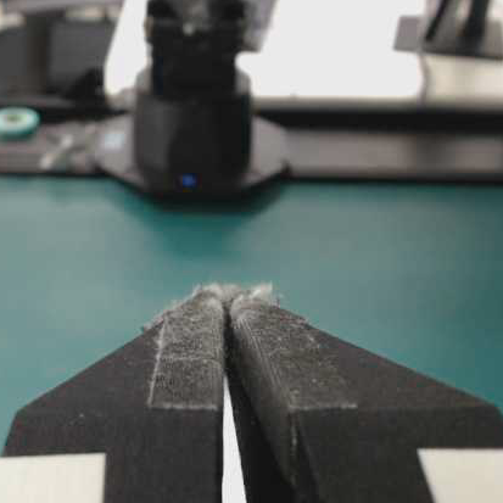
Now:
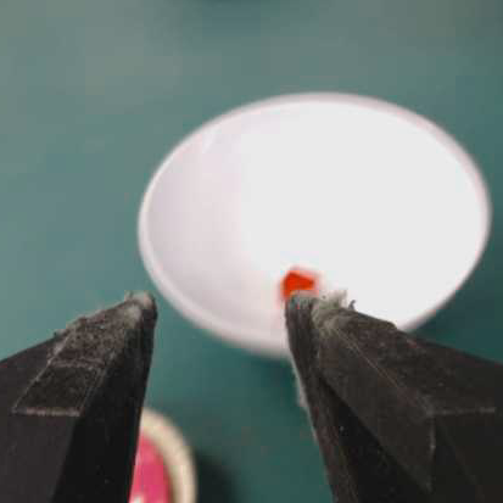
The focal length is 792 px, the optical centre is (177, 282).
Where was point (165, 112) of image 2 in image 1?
[112, 347]
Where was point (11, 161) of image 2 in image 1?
out of view
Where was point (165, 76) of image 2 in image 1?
[116, 315]
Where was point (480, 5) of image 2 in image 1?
[382, 302]
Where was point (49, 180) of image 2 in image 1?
[0, 390]
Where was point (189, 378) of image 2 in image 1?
out of view
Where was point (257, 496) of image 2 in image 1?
out of view
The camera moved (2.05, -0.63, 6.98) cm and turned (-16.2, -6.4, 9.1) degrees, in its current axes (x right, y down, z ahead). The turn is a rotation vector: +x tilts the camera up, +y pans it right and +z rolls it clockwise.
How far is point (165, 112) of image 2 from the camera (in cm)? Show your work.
Match in image 1: (112, 347)
Lens distortion: small
Without the rotation = (112, 347) rotated by (16.2, 6.4, -9.1) degrees = (194, 124)
Disparity in x = 194 - 165 = 29 px
Pixels from centre = 194 - 177 = 17 px
Depth = (focal length * move right - pixels from centre * move ahead) / disparity = (792 * 2.05 - 17 * 6.98) / 29 = (1623.6 - 118.66) / 29 = 1504.94 / 29 = 51.9 cm
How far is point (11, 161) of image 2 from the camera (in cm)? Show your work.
Match in image 1: out of view, so can't triangulate
Estimated depth ≈ 51.5 cm
